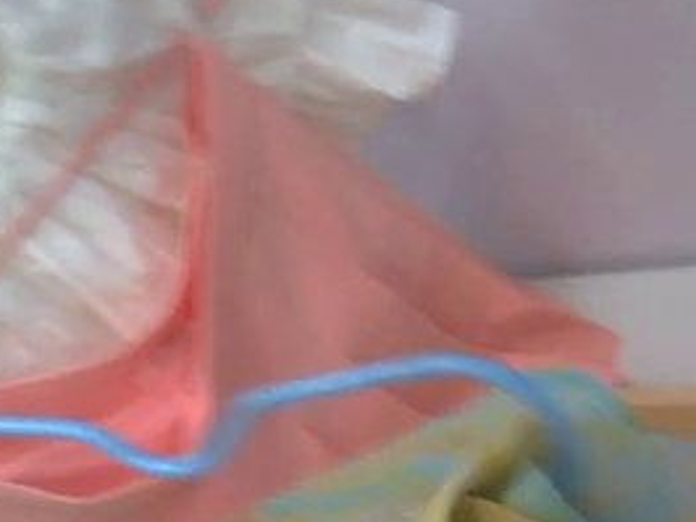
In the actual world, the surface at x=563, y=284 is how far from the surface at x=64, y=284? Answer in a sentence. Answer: The direct distance between the surface at x=563, y=284 and the surface at x=64, y=284 works out to 0.449 m.
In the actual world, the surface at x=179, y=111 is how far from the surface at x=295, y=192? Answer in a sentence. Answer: The direct distance between the surface at x=179, y=111 and the surface at x=295, y=192 works out to 0.073 m.
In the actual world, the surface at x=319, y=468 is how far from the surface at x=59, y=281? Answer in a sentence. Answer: The direct distance between the surface at x=319, y=468 and the surface at x=59, y=281 works out to 0.167 m.
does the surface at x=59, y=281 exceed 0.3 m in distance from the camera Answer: Yes
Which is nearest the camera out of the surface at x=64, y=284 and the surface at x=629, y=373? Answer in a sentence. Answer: Between the surface at x=64, y=284 and the surface at x=629, y=373, the one more in the foreground is the surface at x=64, y=284.
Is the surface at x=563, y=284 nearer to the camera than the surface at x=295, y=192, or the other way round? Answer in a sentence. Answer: Of the surface at x=295, y=192 and the surface at x=563, y=284, the shallower in depth is the surface at x=295, y=192.
